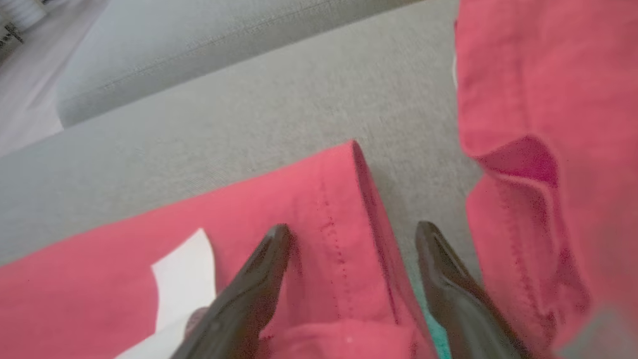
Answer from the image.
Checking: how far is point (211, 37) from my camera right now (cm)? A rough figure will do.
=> Around 42 cm.
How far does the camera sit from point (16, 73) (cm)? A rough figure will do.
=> Point (16, 73) sits about 199 cm away.
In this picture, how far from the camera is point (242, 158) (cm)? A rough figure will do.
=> 17 cm.
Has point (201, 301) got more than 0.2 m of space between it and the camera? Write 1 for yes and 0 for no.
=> 0
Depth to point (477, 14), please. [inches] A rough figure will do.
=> Point (477, 14) sits about 4 in away.
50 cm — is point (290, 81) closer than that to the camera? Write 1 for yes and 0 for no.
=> 1
